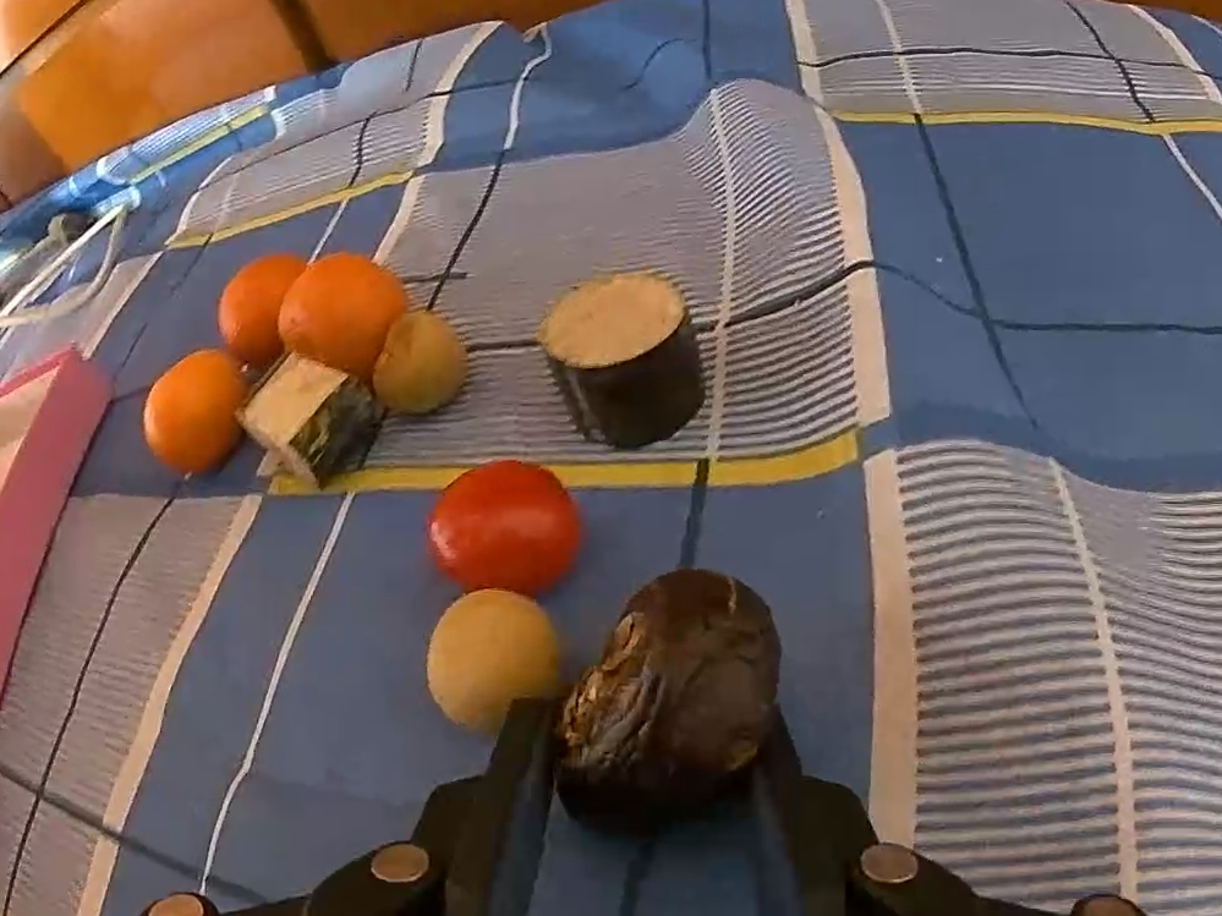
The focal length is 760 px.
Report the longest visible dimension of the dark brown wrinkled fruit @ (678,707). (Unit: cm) 4.1 cm.
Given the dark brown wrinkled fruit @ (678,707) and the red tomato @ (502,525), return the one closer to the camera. The dark brown wrinkled fruit.
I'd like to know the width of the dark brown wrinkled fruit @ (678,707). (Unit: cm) 2.7 cm.
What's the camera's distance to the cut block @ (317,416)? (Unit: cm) 17.8 cm.
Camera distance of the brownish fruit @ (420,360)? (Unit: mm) 187 mm.
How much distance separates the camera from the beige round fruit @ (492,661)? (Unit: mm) 130 mm.
